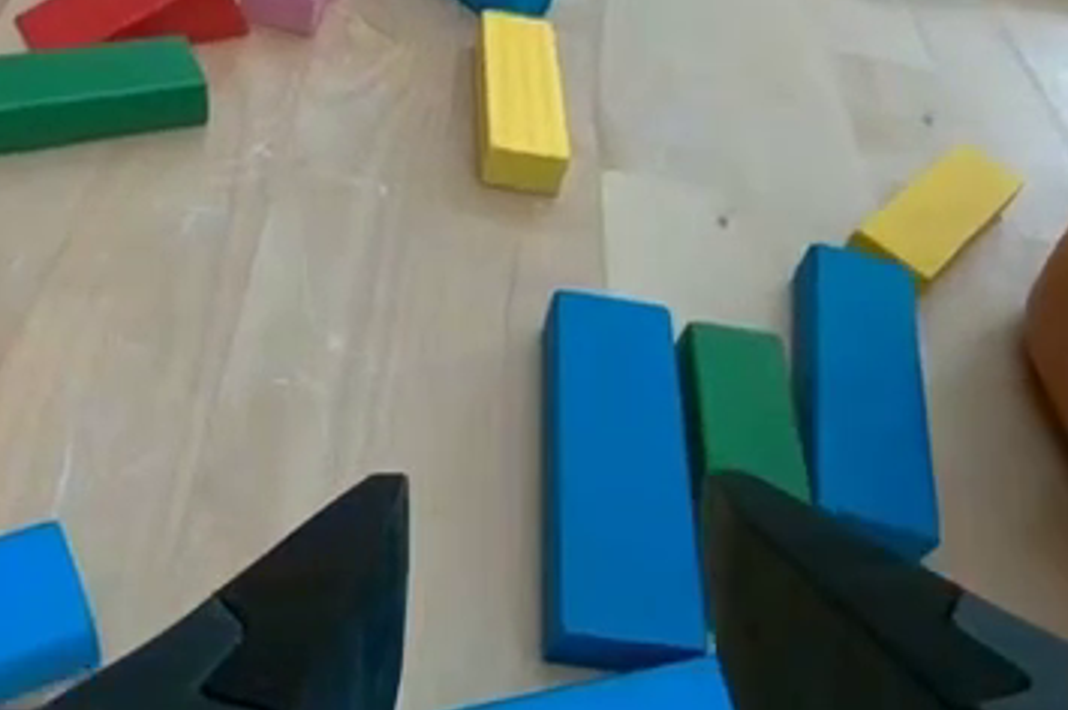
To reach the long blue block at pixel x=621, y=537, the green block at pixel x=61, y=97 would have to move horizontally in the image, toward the right.
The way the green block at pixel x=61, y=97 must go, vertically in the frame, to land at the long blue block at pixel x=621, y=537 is down.
